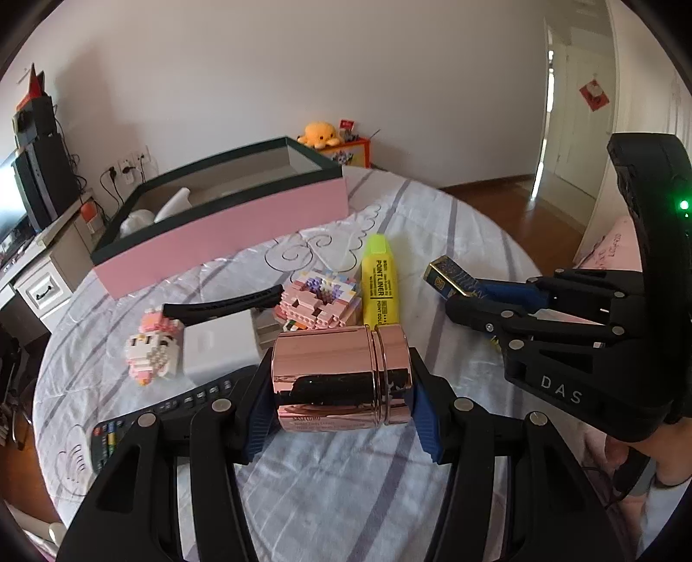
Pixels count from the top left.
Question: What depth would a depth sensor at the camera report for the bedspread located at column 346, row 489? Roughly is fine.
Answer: 10 cm.

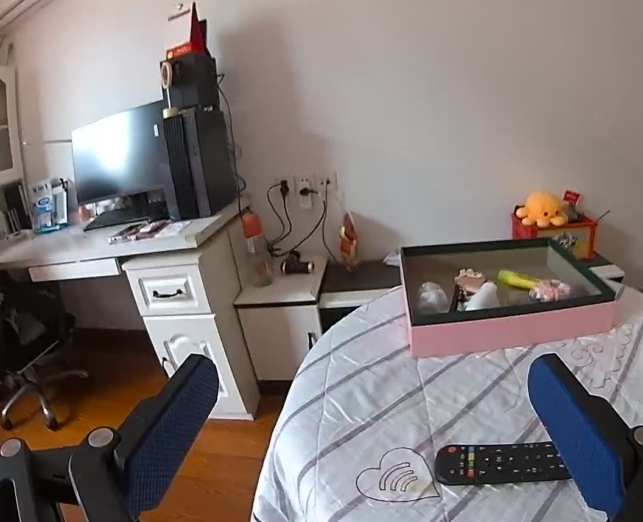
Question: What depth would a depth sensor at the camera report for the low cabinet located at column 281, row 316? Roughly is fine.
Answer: 130 cm.

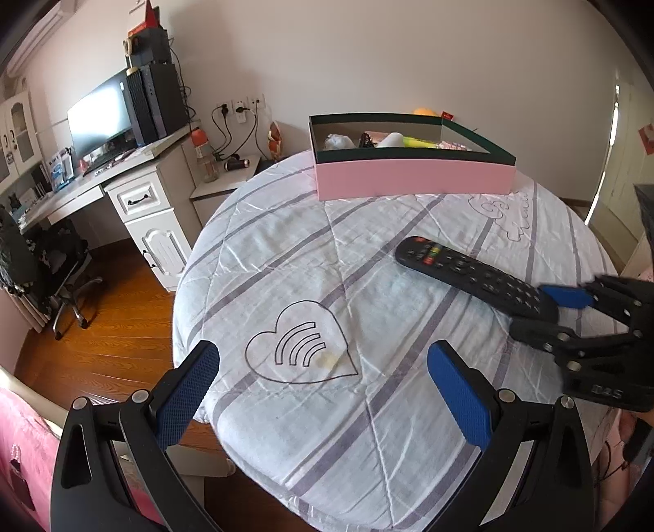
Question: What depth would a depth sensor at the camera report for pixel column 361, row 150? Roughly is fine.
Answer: 25 cm.

